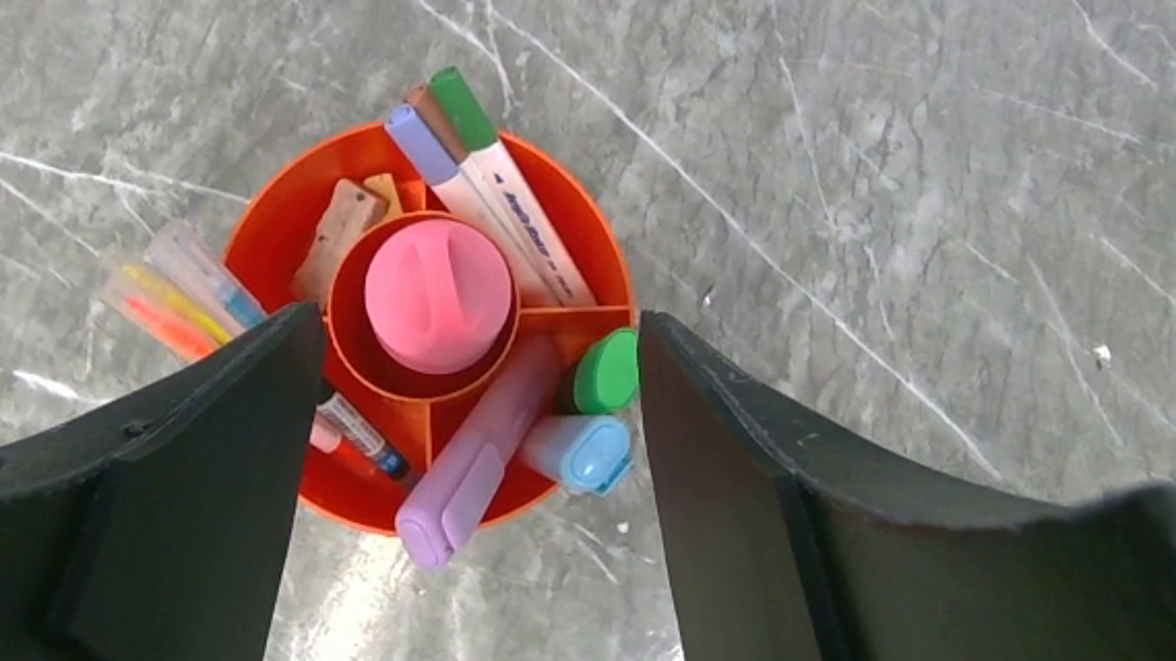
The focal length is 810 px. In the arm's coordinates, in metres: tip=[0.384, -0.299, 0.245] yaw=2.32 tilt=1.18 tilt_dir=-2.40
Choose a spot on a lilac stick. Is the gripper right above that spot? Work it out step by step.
Lilac stick: at (476, 457)
Where the gripper would land: (492, 402)
Gap right in the image ≈ -0.004 m
Gap up in the image ≈ -0.019 m
Image right, in the arm's axes = (cos(yaw), sin(yaw)) = (cos(2.32), sin(2.32)) = (-0.681, 0.732)
Image up, in the arm's axes = (-sin(yaw), cos(yaw)) = (-0.732, -0.681)
Move = gap right * image right + gap up * image up = -0.004 * (-0.681, 0.732) + (-0.019) * (-0.732, -0.681) = (0.017, 0.010) m
Goal = tip + move = (0.384, -0.299) + (0.017, 0.010) = (0.401, -0.289) m
Distance to move = sqrt(0.017^2 + 0.010^2) = 0.01972 m
Lined up (within 0.02 m)? 0.01972 < 0.02, so yes
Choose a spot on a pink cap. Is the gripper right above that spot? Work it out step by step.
Pink cap: at (437, 302)
Where the gripper would land: (492, 402)
Gap right in the image ≈ -0.014 m
Gap up in the image ≈ 0.020 m
Image right, in the arm's axes = (cos(yaw), sin(yaw)) = (cos(2.32), sin(2.32)) = (-0.681, 0.732)
Image up, in the arm's axes = (-sin(yaw), cos(yaw)) = (-0.732, -0.681)
Move = gap right * image right + gap up * image up = -0.014 * (-0.681, 0.732) + 0.020 * (-0.732, -0.681) = (-0.005, -0.024) m
Goal = tip + move = (0.384, -0.299) + (-0.005, -0.024) = (0.379, -0.323) m
Distance to move = sqrt((-0.005)^2 + (-0.024)^2) = 0.025 m
Lined up (within 0.02 m)? 0.025 >= 0.02, so no
